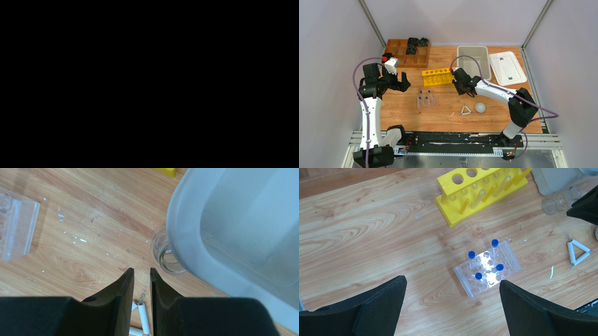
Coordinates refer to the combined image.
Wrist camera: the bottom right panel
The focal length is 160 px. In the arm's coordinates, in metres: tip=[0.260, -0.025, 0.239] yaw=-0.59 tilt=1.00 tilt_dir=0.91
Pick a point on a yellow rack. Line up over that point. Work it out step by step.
Yellow rack: pixel (482, 190)
Where the gripper would land: (441, 280)
Gap right in the picture ≈ 0.070 m
Gap up in the picture ≈ 0.171 m
Picture right, in the arm's axes = (cos(yaw), sin(yaw)) = (cos(-0.59), sin(-0.59)) = (0.831, -0.556)
Picture up, in the arm's axes = (-sin(yaw), cos(yaw)) = (0.556, 0.831)
Move = gap right · picture right + gap up · picture up = 0.070 · (0.831, -0.556) + 0.171 · (0.556, 0.831) = (0.153, 0.103) m
Target = tip + move = (0.260, -0.025) + (0.153, 0.103) = (0.413, 0.078) m
Distance to move = √(0.153² + 0.103²) = 0.184 m
Lined up before the move (within 0.02 m)? 0.184 ≥ 0.02, so no
